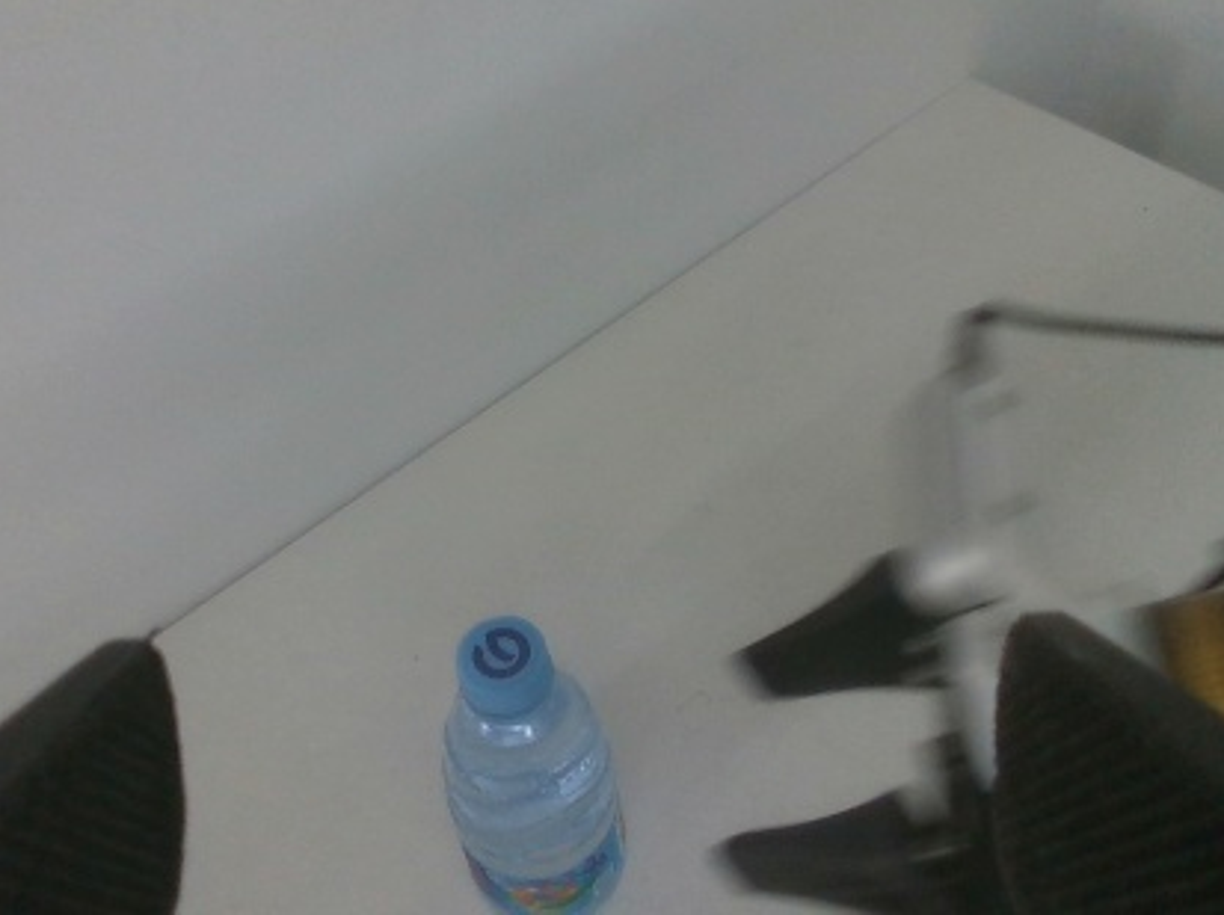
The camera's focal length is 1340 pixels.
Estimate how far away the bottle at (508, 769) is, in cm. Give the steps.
True size ≈ 6.2 cm
Opposite edges: (446, 779), (611, 755)
Apparent size = √((611 - 446)² + (779 - 755)²) = 167 px
Distance = focal length · true size / apparent size = 1340 · 6.2 / 167 = 49.7 cm
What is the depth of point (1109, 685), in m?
0.099
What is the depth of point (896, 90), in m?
0.856
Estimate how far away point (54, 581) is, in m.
0.624
